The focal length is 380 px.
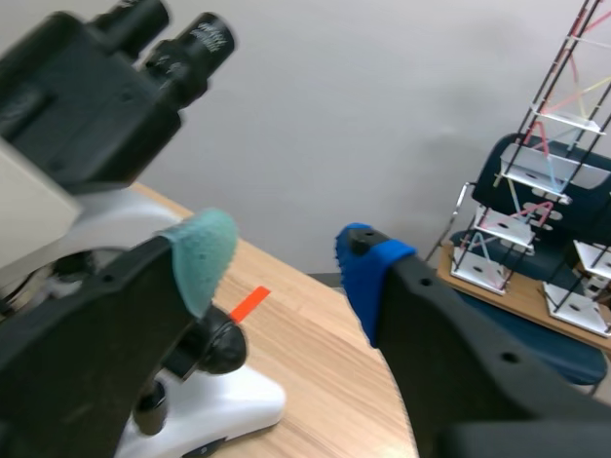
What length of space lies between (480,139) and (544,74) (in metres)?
0.254

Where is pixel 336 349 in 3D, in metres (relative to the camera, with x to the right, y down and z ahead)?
(0.041, 0.156, 0.493)

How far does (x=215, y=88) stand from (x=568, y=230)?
1.136 metres

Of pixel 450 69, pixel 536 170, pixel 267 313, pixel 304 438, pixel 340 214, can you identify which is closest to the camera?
pixel 304 438

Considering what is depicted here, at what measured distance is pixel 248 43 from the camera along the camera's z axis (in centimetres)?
100.6

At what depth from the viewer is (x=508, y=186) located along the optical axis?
106.1cm

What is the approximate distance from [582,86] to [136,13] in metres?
1.226

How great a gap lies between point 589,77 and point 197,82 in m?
1.225

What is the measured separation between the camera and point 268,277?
0.577m

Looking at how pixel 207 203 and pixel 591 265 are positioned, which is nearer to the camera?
pixel 591 265

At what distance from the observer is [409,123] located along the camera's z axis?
1186 mm

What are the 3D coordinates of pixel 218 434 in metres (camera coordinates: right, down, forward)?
(-0.081, 0.192, 0.355)

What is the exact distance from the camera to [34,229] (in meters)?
0.166

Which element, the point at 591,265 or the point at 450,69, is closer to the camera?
the point at 591,265

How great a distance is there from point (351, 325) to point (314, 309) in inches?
2.23

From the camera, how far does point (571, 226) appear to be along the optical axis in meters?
1.131

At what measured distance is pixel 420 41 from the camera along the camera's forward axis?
41.01 inches

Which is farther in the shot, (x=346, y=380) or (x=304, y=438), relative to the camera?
(x=346, y=380)

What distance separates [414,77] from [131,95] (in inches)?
41.97

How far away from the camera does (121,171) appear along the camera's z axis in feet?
0.621

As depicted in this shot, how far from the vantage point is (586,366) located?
92.9cm

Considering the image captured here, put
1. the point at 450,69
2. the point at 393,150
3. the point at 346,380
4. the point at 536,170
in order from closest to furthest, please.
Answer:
the point at 346,380
the point at 536,170
the point at 450,69
the point at 393,150

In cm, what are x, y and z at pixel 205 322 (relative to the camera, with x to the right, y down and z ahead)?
(-8.1, 7.5, 30.9)
